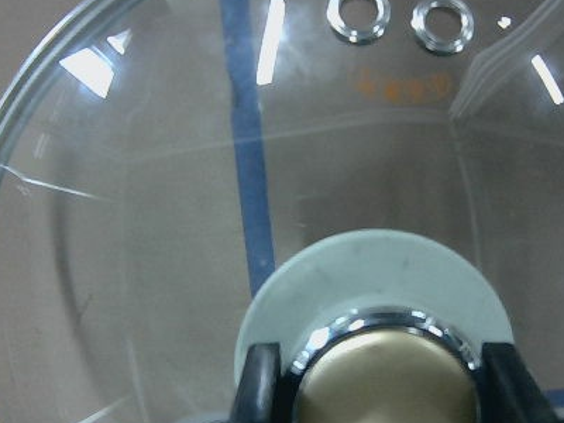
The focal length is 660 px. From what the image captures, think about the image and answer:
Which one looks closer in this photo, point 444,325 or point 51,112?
point 444,325

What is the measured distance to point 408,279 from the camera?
0.147m

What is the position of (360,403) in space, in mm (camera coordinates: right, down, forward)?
(15, 38, 128)

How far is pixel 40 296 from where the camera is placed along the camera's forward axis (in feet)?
0.780

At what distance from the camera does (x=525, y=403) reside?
0.120 meters

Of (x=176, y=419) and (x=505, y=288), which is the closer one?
(x=505, y=288)

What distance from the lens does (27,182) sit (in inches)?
8.59

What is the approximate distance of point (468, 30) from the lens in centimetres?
19.9

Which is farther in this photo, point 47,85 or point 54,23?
point 54,23

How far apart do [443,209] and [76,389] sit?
0.145 m

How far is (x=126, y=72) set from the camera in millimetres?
208

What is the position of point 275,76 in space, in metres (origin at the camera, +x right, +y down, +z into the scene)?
(-0.002, -0.043, 0.210)

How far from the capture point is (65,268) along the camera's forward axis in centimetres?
23.5

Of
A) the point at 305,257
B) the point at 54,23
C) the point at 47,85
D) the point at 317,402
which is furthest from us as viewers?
the point at 54,23

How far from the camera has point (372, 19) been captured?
0.658 ft

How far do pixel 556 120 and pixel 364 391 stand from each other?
122mm

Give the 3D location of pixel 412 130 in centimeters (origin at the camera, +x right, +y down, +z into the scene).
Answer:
(4.2, -2.6, 20.9)

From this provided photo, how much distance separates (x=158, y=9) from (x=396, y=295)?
115 mm

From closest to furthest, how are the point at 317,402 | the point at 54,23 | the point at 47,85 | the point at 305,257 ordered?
the point at 317,402 → the point at 305,257 → the point at 47,85 → the point at 54,23

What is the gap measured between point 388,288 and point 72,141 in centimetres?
11.9

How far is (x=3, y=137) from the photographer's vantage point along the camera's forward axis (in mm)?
197

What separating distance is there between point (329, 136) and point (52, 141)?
87 millimetres

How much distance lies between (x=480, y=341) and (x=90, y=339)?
146 millimetres
